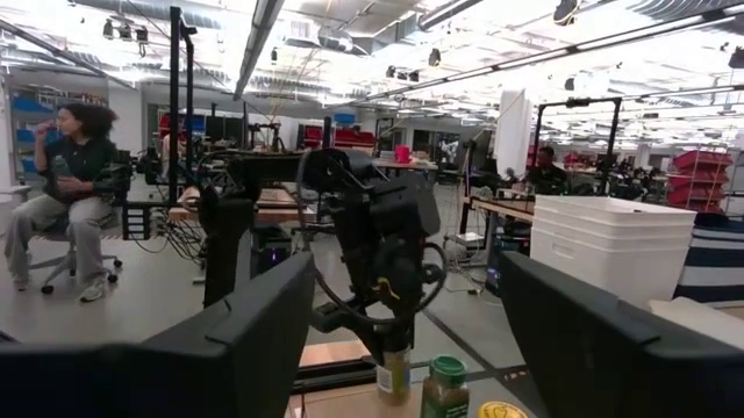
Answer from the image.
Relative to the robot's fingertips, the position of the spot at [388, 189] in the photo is higher.
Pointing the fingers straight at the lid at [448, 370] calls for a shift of 0.08 m right and 0.28 m down.
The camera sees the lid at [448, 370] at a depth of 0.44 m.
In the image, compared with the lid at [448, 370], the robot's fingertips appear higher.
